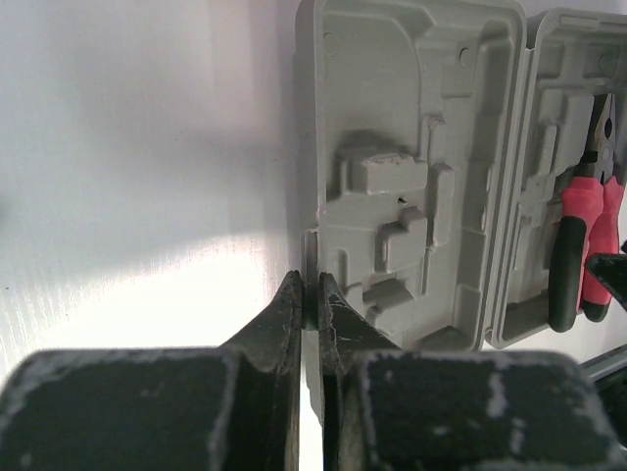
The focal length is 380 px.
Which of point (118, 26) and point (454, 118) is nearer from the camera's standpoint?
point (118, 26)

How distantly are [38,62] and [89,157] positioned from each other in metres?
0.033

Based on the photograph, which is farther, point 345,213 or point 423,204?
point 423,204

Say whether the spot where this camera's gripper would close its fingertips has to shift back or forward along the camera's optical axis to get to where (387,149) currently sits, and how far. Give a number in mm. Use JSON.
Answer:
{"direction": "forward", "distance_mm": 26}

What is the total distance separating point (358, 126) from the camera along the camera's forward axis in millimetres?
168

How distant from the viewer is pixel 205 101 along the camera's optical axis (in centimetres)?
15.0

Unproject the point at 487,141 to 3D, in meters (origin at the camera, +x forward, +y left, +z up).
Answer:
(0.202, -0.091, 0.050)

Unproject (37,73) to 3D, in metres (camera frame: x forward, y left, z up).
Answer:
(0.124, 0.092, 0.054)

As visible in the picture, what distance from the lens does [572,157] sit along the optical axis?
238mm

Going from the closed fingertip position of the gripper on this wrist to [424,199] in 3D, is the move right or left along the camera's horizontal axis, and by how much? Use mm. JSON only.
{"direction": "right", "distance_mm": 57}

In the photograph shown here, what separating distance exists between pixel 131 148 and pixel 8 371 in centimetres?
9.8

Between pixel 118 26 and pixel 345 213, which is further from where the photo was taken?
pixel 345 213

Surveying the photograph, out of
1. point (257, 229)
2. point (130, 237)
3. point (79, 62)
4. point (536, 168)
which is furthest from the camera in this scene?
point (536, 168)

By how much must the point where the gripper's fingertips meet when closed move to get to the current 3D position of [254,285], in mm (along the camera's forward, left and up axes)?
(35, 28, -5)

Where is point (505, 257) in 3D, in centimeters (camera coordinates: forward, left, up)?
(22.6, -11.3, -1.3)

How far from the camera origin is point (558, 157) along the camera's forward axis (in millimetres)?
231

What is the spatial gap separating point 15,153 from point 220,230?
0.252 ft

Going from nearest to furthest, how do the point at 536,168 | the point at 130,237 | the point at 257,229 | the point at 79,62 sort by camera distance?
1. the point at 79,62
2. the point at 130,237
3. the point at 257,229
4. the point at 536,168

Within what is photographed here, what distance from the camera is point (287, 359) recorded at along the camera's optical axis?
0.071m

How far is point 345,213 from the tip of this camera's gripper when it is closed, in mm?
39

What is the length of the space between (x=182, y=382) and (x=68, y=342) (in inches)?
6.03

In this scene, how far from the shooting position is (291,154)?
0.569 feet

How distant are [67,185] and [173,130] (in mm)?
43

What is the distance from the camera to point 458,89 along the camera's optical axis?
19.1cm

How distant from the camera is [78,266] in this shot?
14.7 cm

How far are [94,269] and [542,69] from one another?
0.820 feet

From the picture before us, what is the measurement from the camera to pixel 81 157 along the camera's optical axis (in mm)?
137
